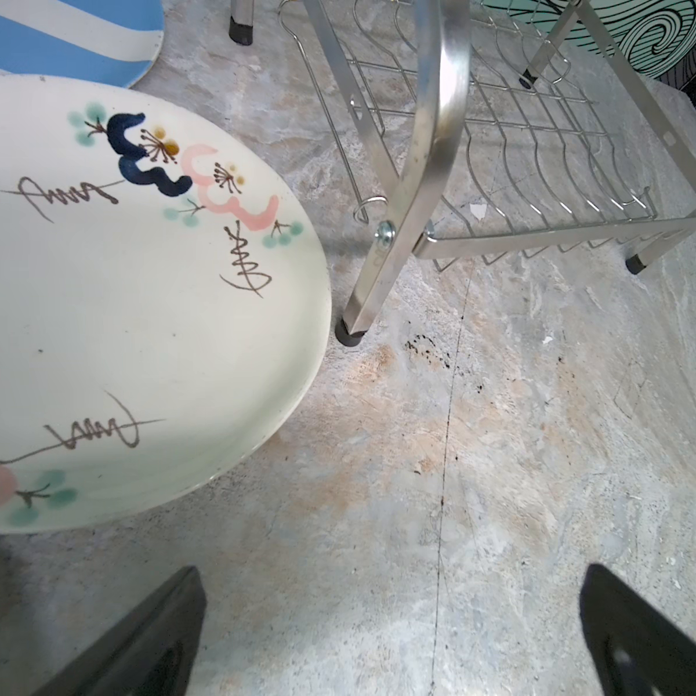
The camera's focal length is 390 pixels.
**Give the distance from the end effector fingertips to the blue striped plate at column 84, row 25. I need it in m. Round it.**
0.32m

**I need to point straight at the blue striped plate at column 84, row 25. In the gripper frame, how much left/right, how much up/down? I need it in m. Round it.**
left by 0.18m; up by 0.15m

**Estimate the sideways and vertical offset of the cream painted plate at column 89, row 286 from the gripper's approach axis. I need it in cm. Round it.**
left by 13cm; up by 4cm

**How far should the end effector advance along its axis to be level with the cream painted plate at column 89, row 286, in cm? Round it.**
11cm

